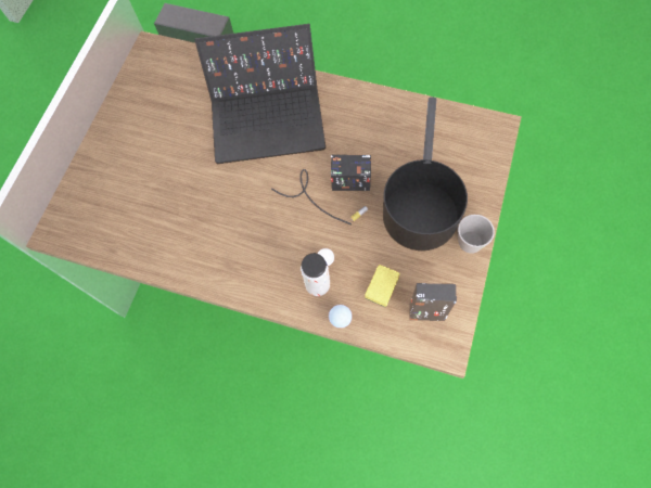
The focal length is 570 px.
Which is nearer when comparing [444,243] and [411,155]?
[444,243]

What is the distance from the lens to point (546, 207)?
2.23 metres

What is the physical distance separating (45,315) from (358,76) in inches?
63.13

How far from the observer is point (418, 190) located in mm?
1493

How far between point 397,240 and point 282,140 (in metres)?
0.42

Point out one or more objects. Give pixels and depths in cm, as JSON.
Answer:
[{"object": "pot", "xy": [424, 197], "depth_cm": 148.4}, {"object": "ball", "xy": [340, 316], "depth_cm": 132.8}, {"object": "laptop", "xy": [263, 93], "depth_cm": 161.6}, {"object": "cup", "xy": [475, 233], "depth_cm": 144.0}]

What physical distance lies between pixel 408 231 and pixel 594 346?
3.592 ft

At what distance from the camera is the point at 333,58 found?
8.336 ft

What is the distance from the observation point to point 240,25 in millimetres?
2634

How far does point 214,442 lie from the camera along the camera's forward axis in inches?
77.31

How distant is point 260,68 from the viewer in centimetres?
156.0

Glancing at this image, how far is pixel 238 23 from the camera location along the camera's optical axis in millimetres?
2640

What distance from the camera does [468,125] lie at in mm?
1563

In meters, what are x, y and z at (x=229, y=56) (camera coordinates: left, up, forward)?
(0.257, 0.501, 1.526)

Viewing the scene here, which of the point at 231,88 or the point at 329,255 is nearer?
the point at 329,255

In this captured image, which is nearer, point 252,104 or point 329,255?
point 329,255

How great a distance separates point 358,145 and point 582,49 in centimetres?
151.8

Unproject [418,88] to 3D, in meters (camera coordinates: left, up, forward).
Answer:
(-0.401, 0.673, 2.460)
